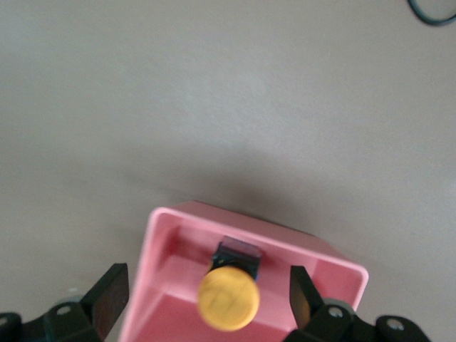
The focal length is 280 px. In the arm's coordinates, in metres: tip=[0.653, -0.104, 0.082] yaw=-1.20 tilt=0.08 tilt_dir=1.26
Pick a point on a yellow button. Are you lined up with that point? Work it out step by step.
Yellow button: at (228, 298)
Spot straight below the gripper: (221, 235)
Gap right in the picture: about 0.009 m
Gap up in the picture: about -0.018 m
Picture right, in the arm's axes = (cos(yaw), sin(yaw)) = (cos(-1.20), sin(-1.20)) = (0.362, -0.932)
Picture up, in the arm's axes = (-sin(yaw), cos(yaw)) = (0.932, 0.362)
Move = gap right * picture right + gap up * picture up = 0.009 * (0.362, -0.932) + (-0.018) * (0.932, 0.362) = (-0.014, -0.015) m
New position = tip + move = (0.653, -0.104) + (-0.014, -0.015) = (0.639, -0.119) m
Length of the move = sqrt((-0.014)^2 + (-0.015)^2) = 0.021 m
Lined up (within 0.02 m)? 0.021 >= 0.02, so no
